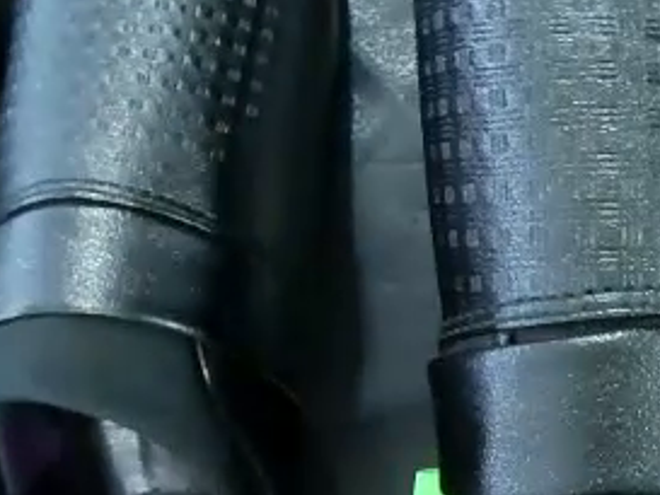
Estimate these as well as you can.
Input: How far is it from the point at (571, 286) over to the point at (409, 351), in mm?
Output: 141
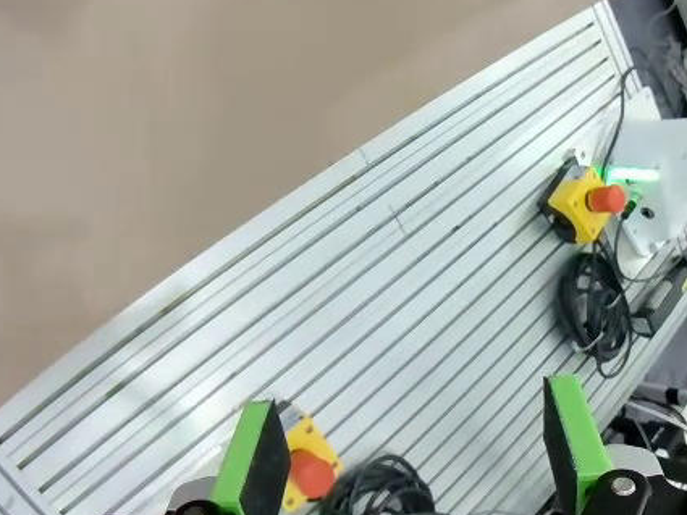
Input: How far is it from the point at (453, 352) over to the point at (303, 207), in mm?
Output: 262
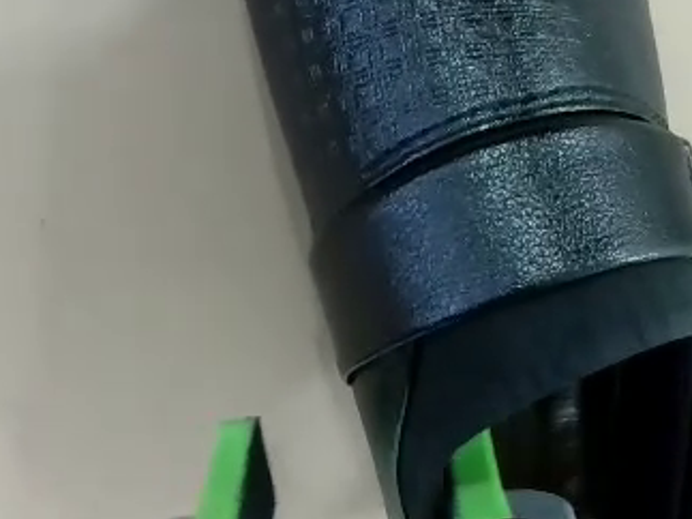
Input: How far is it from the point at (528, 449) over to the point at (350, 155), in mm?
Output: 79
